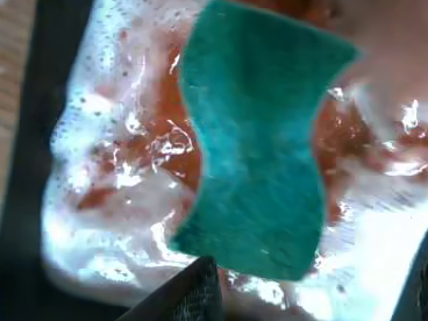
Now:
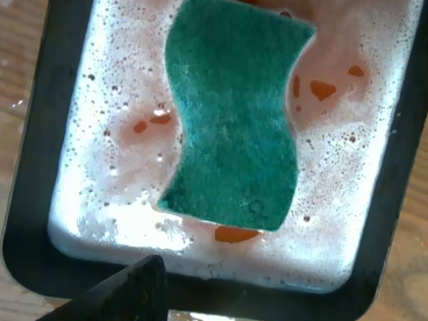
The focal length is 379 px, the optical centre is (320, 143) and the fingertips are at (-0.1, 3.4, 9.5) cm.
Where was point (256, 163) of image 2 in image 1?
[280, 205]
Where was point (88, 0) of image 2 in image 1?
[87, 2]
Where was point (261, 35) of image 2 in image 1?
[292, 55]
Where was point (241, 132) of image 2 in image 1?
[264, 170]
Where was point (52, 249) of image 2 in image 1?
[48, 284]
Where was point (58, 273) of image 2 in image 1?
[56, 310]
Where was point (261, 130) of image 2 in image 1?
[286, 166]
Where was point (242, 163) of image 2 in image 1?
[265, 206]
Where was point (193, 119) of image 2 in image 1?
[211, 148]
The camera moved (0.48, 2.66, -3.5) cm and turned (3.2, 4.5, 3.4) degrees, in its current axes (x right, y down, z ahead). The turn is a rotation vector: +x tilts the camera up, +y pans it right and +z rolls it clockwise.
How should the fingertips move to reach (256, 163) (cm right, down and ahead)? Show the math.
Same point in image 1: (280, 205)
Lens distortion: small
With the camera's turn undone = (280, 205) rotated by (-3.2, -4.5, -3.4) degrees = (253, 231)
Disparity in y = 231 − 163 = 68 px
Pixels from centre = 231 − 143 = 88 px
Depth = (focal length × move down − pixels from centre × move ahead) / disparity = (379 × 2.66 − 88 × (-3.5)) / 68 = (1008.14 − (-308)) / 68 = 1316.14 / 68 = 19.4 cm
Right of the camera = (x − centre x) × depth / focal length = (256 − 320) × 19.4 / 379 = -3.3 cm
Down from the camera = (y − centre y) × depth / focal length = (163 − 143) × 19.4 / 379 = 1.0 cm
Offset = (right, down, depth) − fingertips = (-3.3, 1.0, 19.4) − (-0.1, 3.4, 9.5) = (-3.2, -2.4, 9.9) cm
Between the fingers? no
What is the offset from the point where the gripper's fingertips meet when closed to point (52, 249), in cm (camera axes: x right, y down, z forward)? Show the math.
Same point in image 1: (48, 284)
Lens distortion: small
With the camera's turn undone = (48, 284) rotated by (-3.2, -4.5, -3.4) degrees = (3, 337)
Disparity in y = 337 − 249 = 88 px
Pixels from centre = 337 − 143 = 194 px
Depth = (focal length × move down − pixels from centre × move ahead) / disparity = (379 × 2.66 − 194 × (-3.5)) / 88 = (1008.14 − (-679)) / 88 = 1687.14 / 88 = 19.2 cm
Right of the camera = (x − centre x) × depth / focal length = (52 − 320) × 19.2 / 379 = -13.6 cm
Down from the camera = (y − centre y) × depth / focal length = (249 − 143) × 19.2 / 379 = 5.4 cm
Offset = (right, down, depth) − fingertips = (-13.6, 5.4, 19.2) − (-0.1, 3.4, 9.5) = (-13.5, 2.0, 9.7) cm
Between the fingers? no
